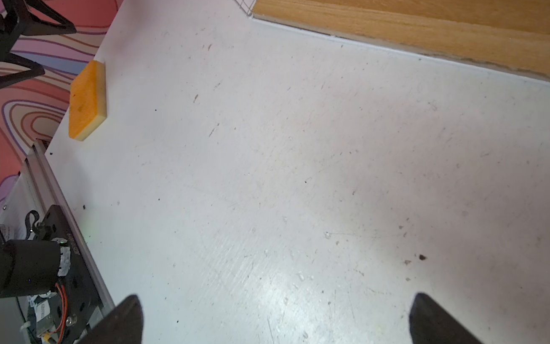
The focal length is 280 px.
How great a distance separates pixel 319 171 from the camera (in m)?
0.23

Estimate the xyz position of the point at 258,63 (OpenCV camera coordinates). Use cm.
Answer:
(-1.8, -10.9, 29.2)

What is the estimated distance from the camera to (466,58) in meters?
0.18

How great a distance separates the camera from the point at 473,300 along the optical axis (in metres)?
0.17

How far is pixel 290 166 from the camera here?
0.25 m

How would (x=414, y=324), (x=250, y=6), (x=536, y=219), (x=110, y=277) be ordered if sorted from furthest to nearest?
(x=110, y=277), (x=250, y=6), (x=536, y=219), (x=414, y=324)

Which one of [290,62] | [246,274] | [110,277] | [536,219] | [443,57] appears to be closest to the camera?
[536,219]

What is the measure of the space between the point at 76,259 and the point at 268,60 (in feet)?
1.12

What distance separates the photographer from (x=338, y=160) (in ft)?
0.74

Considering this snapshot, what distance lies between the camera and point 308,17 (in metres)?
0.25

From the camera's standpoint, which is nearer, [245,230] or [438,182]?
[438,182]

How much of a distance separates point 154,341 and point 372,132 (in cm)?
27.2

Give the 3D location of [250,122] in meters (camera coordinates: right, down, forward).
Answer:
(-0.025, -0.047, 0.281)

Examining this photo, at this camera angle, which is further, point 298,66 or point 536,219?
point 298,66

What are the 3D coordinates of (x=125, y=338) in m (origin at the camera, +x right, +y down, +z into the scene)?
(-0.044, 0.045, 0.087)

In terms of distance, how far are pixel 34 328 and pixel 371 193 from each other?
463mm

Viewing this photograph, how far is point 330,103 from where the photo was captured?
0.781ft

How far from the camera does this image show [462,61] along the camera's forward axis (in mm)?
186

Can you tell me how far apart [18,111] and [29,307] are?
0.34 metres

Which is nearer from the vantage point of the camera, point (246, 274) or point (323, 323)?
point (323, 323)

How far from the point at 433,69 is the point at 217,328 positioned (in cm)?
25.9

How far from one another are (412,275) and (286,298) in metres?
0.09

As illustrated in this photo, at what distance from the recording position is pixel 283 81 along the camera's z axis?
270 mm
